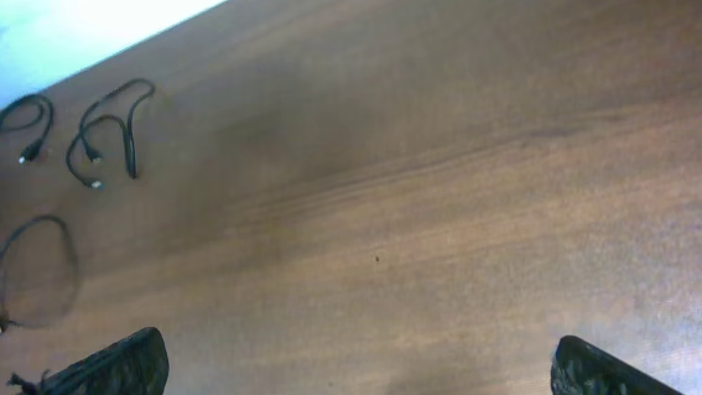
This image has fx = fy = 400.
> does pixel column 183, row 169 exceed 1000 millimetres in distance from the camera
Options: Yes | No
No
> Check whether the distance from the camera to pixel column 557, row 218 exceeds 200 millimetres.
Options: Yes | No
Yes
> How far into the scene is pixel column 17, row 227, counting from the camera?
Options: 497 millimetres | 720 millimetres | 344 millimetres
720 millimetres
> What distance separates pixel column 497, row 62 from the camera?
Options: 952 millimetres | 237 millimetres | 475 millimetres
475 millimetres
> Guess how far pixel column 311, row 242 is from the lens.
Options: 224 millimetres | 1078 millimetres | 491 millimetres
491 millimetres
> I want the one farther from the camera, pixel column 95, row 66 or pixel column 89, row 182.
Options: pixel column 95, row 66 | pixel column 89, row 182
pixel column 95, row 66
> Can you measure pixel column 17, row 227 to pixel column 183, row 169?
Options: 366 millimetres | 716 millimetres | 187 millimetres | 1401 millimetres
366 millimetres
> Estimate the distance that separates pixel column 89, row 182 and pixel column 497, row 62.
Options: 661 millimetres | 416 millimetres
661 millimetres
